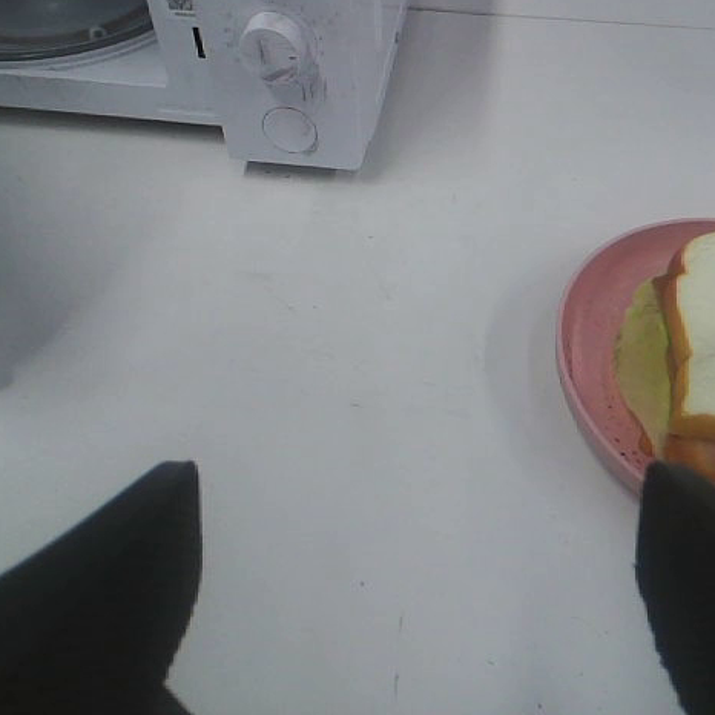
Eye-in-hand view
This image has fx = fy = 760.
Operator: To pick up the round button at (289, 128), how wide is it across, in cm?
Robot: I'd estimate 3.5 centimeters.
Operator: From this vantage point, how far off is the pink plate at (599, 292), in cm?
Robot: It's roughly 45.3 centimeters from the lens.
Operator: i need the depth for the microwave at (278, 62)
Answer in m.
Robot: The camera is 0.445 meters from the microwave at (278, 62).
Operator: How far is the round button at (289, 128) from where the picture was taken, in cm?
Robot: Somewhere near 50.1 centimeters.
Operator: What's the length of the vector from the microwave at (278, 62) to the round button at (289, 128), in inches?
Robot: I get 2.4 inches.
